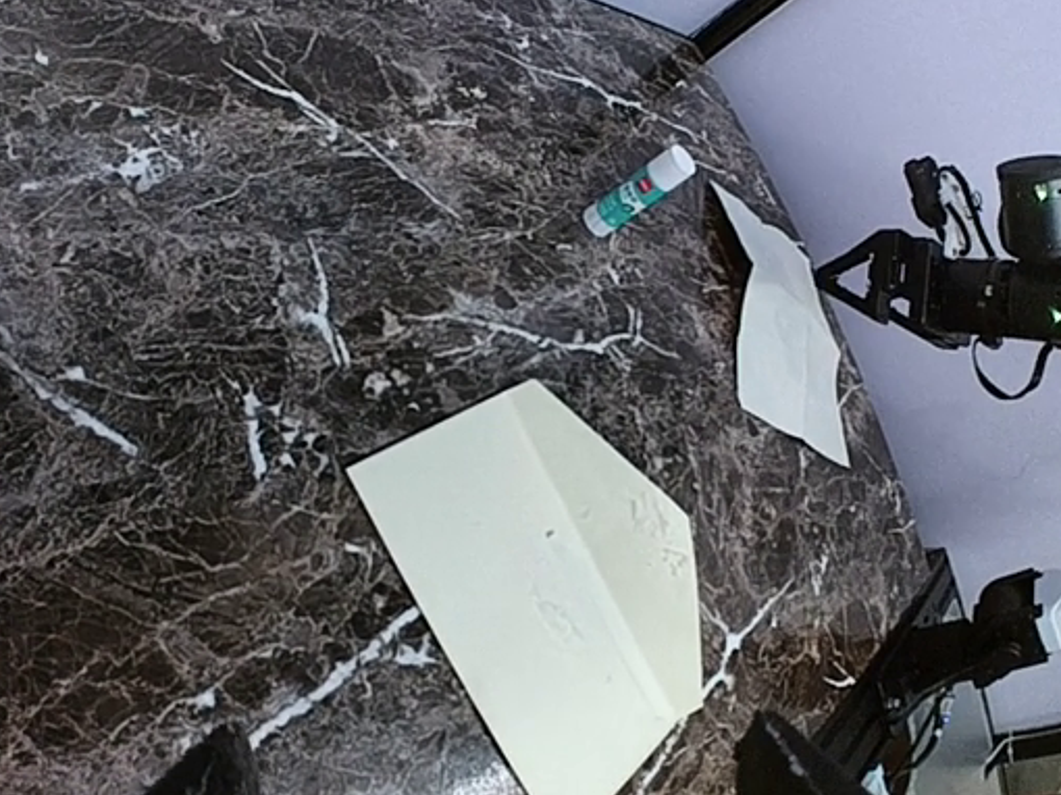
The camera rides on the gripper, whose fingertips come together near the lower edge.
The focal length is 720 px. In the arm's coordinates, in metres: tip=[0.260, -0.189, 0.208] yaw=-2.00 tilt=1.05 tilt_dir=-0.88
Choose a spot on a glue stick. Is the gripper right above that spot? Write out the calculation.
Glue stick: pixel (670, 169)
Where the gripper would land: (182, 721)
Gap right in the image ≈ 0.234 m
Gap up in the image ≈ 0.332 m
Image right, in the arm's axes = (cos(yaw), sin(yaw)) = (cos(-2.00), sin(-2.00)) = (-0.416, -0.909)
Image up, in the arm's axes = (-sin(yaw), cos(yaw)) = (0.909, -0.416)
Move = gap right × image right + gap up × image up = 0.234 × (-0.416, -0.909) + 0.332 × (0.909, -0.416) = (0.204, -0.351) m
Target = tip + move = (0.260, -0.189) + (0.204, -0.351) = (0.464, -0.540) m
Distance to move = √(0.204² + (-0.351)²) = 0.406 m
Lined up (within 0.02 m)? 0.406 ≥ 0.02, so no
